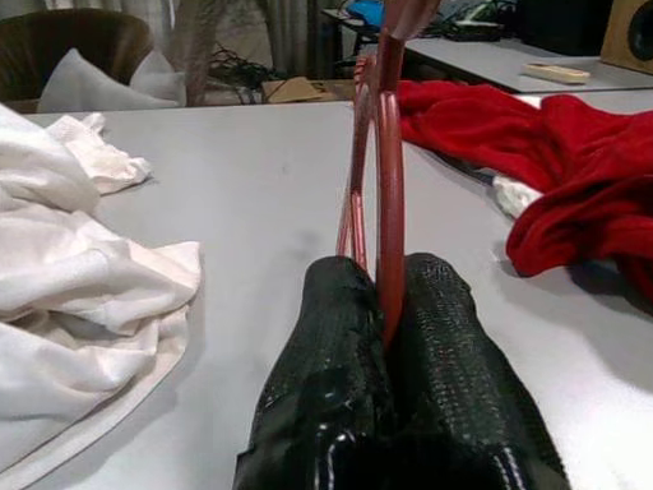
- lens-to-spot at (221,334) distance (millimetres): 296
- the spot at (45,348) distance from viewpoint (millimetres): 220
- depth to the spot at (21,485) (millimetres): 210
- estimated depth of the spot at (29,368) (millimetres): 214
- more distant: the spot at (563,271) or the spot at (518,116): spot at (518,116)
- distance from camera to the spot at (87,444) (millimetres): 228
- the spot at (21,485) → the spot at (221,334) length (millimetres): 114
